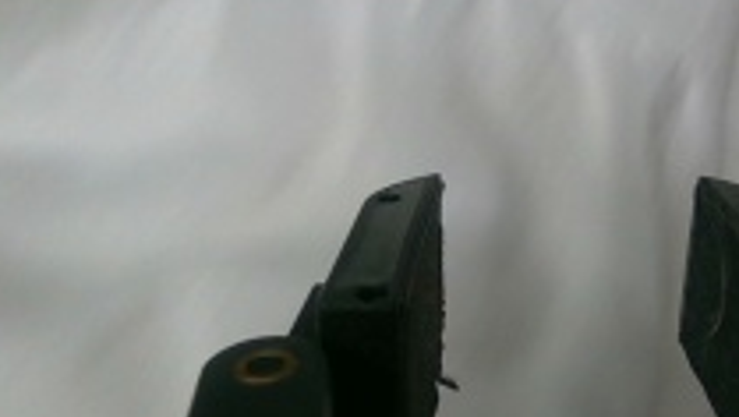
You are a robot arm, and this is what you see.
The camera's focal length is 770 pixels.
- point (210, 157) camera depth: 20.5 centimetres
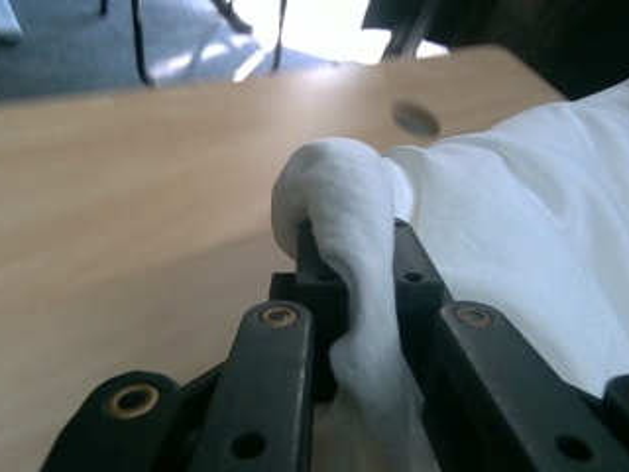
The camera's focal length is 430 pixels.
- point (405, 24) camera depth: 140.7 centimetres
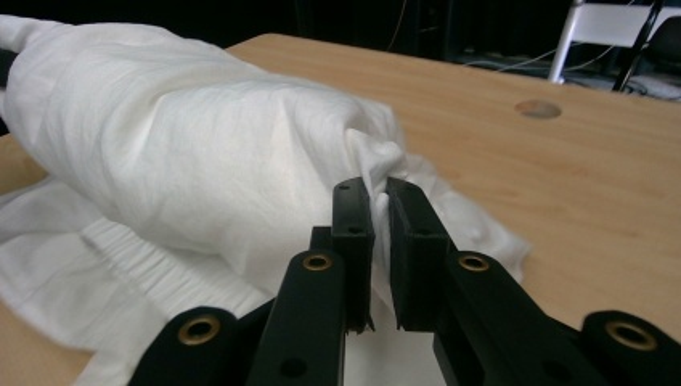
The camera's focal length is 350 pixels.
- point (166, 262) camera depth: 24.1 centimetres
